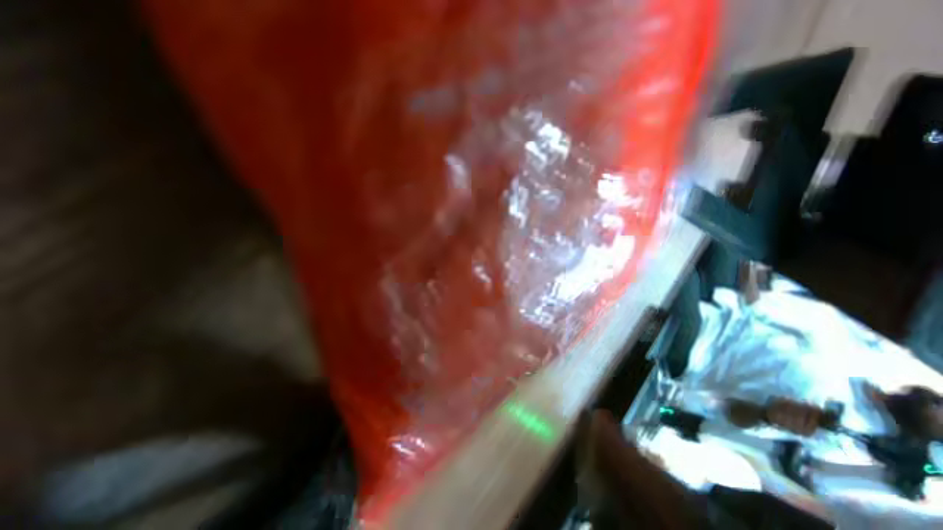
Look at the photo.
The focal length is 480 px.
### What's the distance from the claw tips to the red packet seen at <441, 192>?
Around 5.4cm

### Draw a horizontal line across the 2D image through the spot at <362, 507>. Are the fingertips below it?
No

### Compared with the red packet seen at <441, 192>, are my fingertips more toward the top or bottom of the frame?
Bottom

